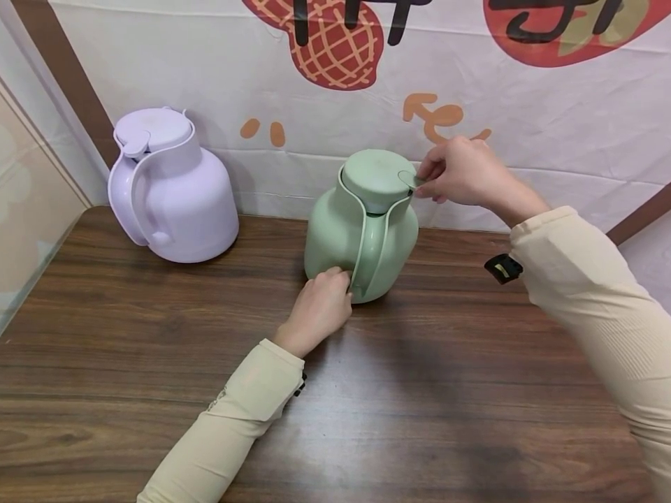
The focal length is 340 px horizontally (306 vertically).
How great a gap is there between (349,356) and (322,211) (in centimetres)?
25.0

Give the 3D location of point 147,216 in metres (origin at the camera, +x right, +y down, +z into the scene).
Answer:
(-0.258, -0.053, 0.450)

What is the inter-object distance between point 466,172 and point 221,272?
437 millimetres

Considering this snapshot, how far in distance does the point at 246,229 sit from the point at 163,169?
241 mm

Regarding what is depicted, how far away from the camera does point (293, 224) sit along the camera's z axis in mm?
664

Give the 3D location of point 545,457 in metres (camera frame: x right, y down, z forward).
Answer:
(0.278, 0.305, 0.460)

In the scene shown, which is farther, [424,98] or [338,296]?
[424,98]

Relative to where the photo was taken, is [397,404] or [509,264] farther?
[397,404]

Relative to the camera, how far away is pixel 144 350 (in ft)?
1.566

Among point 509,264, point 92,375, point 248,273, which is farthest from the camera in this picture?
point 248,273

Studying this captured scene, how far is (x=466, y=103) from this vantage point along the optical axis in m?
0.482

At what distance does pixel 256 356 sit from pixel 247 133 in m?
0.372

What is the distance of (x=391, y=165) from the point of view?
0.392 meters

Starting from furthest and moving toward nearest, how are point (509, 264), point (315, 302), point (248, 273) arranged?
point (248, 273) → point (315, 302) → point (509, 264)

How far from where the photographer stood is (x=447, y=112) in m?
0.493

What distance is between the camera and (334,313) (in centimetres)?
36.1

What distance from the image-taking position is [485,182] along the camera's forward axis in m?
0.292

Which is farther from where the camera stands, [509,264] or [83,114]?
[83,114]

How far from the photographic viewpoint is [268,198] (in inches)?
25.08

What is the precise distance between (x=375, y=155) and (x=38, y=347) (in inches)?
21.80

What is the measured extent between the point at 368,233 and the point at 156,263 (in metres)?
0.406

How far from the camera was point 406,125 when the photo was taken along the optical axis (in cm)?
51.1

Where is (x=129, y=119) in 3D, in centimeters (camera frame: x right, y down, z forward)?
(-25.2, -17.9, 40.1)
